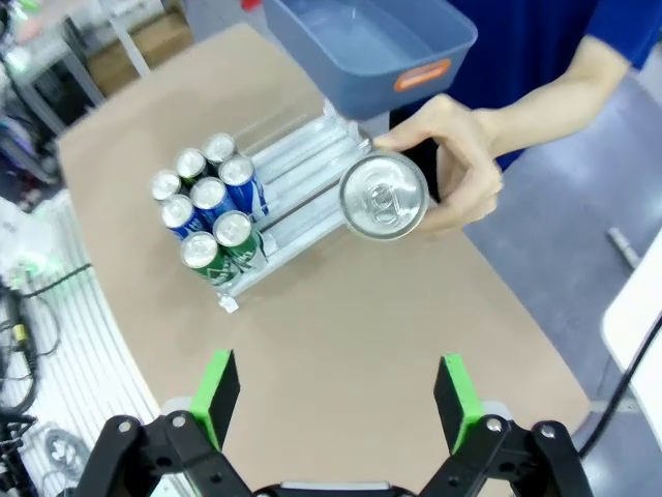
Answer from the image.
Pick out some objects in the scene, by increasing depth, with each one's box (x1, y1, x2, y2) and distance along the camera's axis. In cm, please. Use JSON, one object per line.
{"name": "blue plastic bin", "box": [264, 0, 477, 120], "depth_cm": 45.8}
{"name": "green soda can", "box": [180, 232, 240, 291], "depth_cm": 47.4}
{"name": "green soda can", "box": [213, 211, 267, 272], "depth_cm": 48.3}
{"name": "blue soda can", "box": [160, 195, 205, 240], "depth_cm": 49.5}
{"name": "blue soda can", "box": [190, 177, 237, 228], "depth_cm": 50.1}
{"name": "blue soda can", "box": [218, 154, 269, 217], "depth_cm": 51.5}

